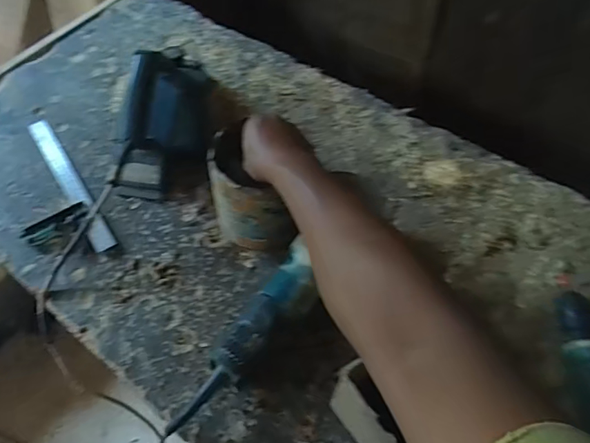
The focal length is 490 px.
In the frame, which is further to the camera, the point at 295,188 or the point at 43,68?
the point at 43,68

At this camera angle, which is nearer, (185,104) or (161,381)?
(161,381)

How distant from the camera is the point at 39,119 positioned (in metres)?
0.807

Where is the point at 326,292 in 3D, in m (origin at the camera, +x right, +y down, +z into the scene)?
(0.025, 0.059, 0.422)

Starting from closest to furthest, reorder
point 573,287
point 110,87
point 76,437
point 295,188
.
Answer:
point 295,188 < point 573,287 < point 110,87 < point 76,437

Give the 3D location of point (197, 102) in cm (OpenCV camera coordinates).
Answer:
(-15.2, -18.4, 73.9)

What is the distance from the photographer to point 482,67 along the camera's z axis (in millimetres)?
1103

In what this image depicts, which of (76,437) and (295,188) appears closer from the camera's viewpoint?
(295,188)

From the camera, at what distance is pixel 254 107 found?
2.830 feet

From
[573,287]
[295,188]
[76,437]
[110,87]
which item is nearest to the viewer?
[295,188]

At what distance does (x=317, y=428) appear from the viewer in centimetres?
56.5

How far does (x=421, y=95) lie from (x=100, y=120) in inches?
30.99

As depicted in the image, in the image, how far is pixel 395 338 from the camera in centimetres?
34.4

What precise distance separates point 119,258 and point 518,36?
0.858 metres

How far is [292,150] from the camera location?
1.693 ft

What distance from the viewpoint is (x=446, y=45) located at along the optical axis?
1.123 meters

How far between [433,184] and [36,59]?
0.772 meters

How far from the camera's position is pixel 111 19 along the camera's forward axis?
3.197 ft

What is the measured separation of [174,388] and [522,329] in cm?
43.0

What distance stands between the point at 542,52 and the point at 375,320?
850mm

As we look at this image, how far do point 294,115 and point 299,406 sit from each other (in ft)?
1.528

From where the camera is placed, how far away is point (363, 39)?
4.062 ft

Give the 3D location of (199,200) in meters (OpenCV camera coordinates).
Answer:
(-0.146, -0.032, 0.727)
